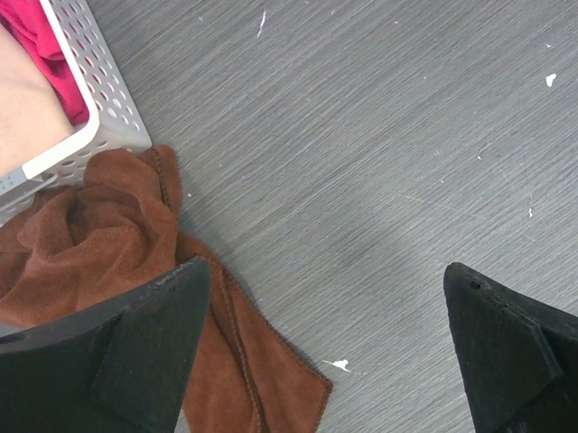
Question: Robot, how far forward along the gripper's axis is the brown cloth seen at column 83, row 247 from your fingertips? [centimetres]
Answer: 7.1 centimetres or so.

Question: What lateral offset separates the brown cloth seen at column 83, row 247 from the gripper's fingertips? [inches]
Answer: 6.5 inches left, approximately.

